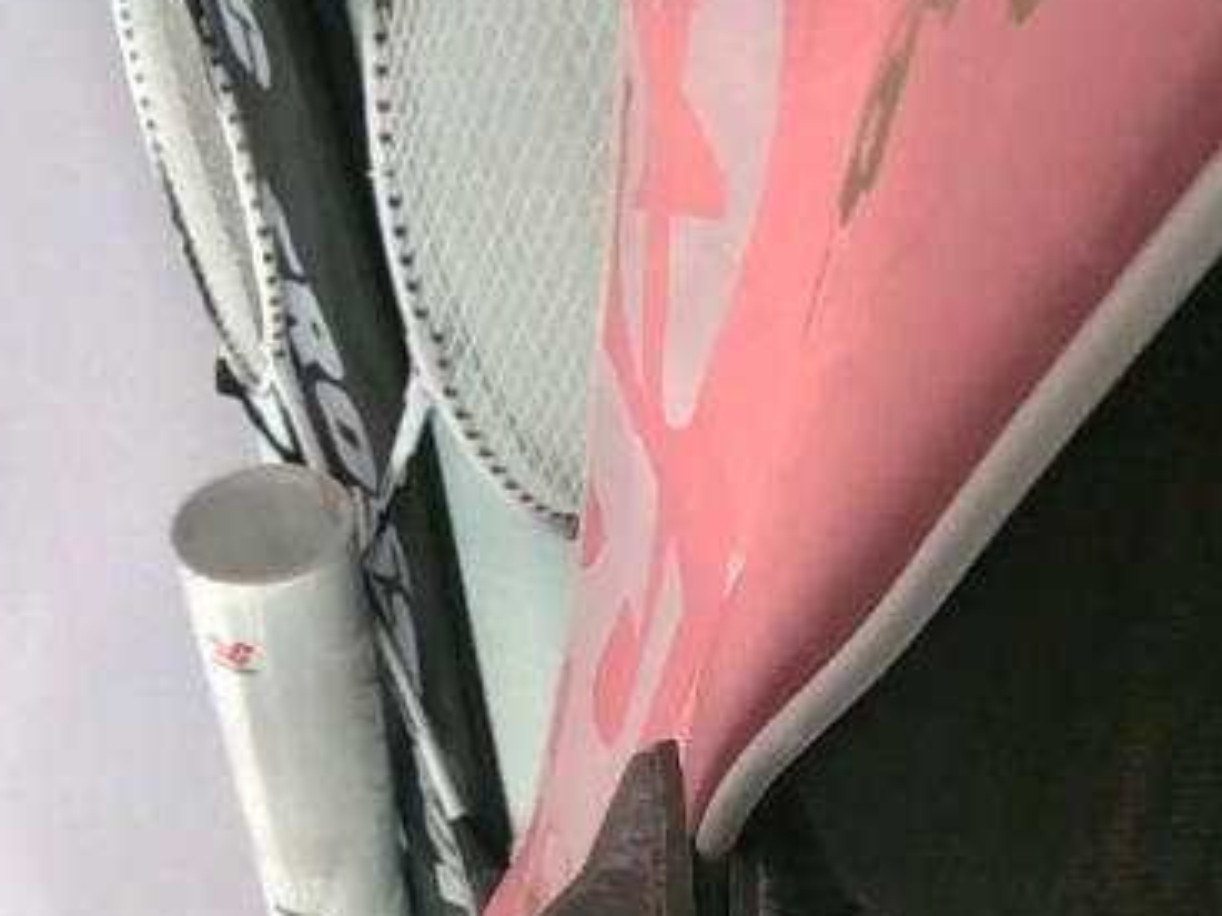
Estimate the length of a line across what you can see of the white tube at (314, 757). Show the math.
True size ≈ 6.2 cm
Edge pixels: (234, 777), (383, 740)
Size in pixels = √((383 − 234)² + (777 − 740)²) = 154 px
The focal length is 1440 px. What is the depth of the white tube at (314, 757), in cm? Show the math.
Distance = focal length × true size / size in pixels = 1440 × 6.2 / 154 = 58.0 cm
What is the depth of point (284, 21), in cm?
48.1
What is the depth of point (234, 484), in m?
0.55
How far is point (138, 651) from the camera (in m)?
0.84
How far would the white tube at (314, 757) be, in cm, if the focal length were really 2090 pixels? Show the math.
Distance = focal length × true size / size in pixels = 2090 × 6.2 / 154 = 84.1 cm
